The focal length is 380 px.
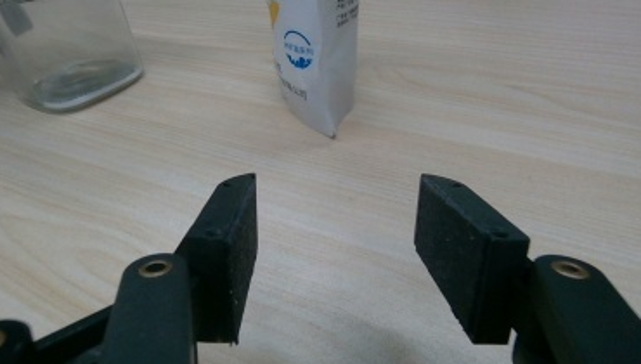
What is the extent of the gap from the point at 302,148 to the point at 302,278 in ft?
0.25

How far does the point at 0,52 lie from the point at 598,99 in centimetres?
33.6

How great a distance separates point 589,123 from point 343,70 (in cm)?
13.3

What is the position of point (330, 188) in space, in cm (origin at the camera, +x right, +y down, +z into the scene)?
(0.4, 0.3, 17.0)

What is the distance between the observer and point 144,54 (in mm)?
284

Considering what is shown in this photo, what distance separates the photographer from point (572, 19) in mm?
313

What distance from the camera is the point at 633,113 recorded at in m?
0.21

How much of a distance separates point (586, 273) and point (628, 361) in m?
0.02

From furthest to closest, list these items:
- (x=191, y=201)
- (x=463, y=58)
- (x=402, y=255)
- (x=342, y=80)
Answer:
1. (x=463, y=58)
2. (x=342, y=80)
3. (x=191, y=201)
4. (x=402, y=255)

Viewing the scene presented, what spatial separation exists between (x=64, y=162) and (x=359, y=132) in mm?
154

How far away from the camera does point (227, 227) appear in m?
0.07

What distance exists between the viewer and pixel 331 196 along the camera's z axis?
0.543 feet

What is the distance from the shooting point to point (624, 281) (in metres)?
0.13

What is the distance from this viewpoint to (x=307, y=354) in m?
0.12

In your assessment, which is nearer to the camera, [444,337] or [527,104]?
[444,337]

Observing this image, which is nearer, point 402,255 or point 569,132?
point 402,255

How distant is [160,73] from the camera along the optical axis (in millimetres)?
259

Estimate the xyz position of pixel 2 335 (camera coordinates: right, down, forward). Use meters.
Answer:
(-0.045, 0.022, 0.051)

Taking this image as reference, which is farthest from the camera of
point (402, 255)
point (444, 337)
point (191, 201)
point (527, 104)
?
point (527, 104)

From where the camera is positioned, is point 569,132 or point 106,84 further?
point 106,84

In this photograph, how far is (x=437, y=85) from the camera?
23.6 centimetres

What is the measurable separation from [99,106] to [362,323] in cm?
20.6

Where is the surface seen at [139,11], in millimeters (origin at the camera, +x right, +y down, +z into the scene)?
(-180, -169, 362)
